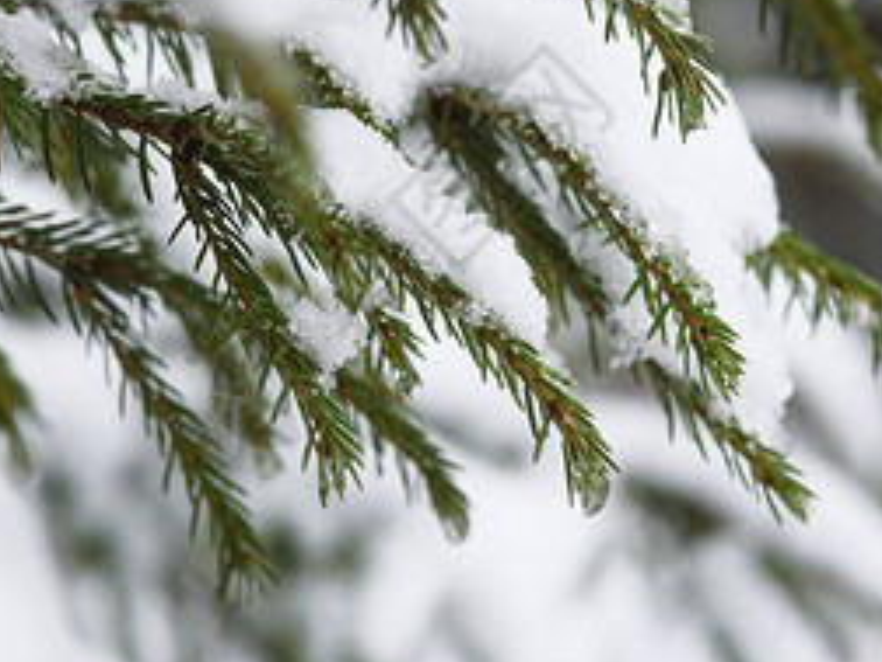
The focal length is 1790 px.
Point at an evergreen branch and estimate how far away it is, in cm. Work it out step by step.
Location: (596, 302)
Edges: (449, 92), (806, 513)
Size in pixels = √((806 - 449)² + (513 - 92)²) = 552 px
Actual size ≈ 15.0 cm
Depth = focal length × actual size / size in pixels = 1790 × 15.0 / 552 = 48.6 cm
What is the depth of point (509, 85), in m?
0.497
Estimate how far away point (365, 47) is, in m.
0.485
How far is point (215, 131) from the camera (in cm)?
45.1
